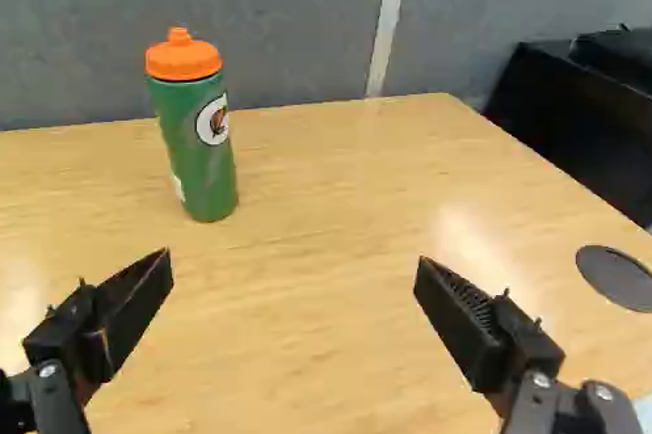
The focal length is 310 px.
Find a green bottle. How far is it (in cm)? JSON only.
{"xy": [185, 83], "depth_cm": 28.3}
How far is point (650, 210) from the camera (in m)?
0.525
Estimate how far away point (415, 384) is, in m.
0.264
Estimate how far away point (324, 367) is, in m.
0.272
